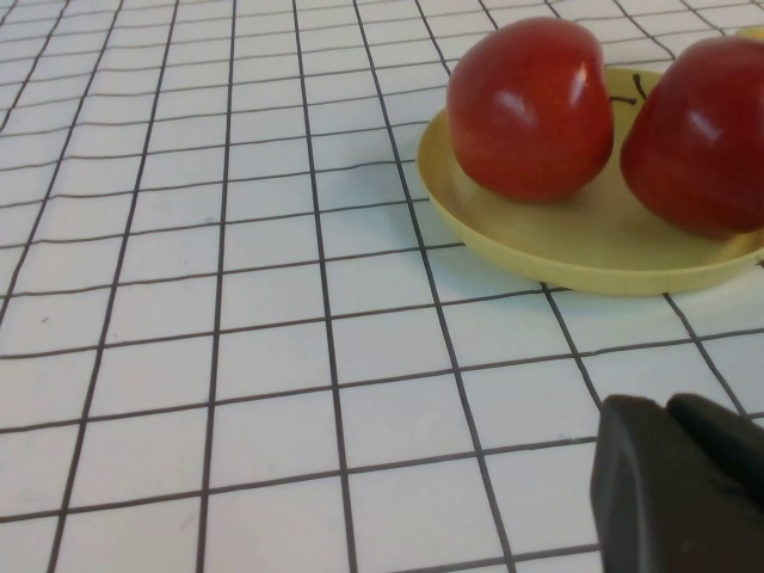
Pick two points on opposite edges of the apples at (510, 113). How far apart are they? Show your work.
Real size ≈ 7.1 cm
Edge pixels: (448, 121), (608, 101)
Size in the image = sqrt((608 - 448)^2 + (121 - 101)^2) = 161 px
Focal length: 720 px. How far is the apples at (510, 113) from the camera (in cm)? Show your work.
Distance = focal length * real size / size in the image = 720 * 7.1 / 161 = 31.8 cm
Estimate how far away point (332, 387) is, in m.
0.280
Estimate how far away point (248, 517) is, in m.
0.242
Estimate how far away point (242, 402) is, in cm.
27.8
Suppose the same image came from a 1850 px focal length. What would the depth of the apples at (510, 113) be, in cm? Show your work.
Distance = focal length * real size / size in the image = 1850 * 7.1 / 161 = 81.6 cm
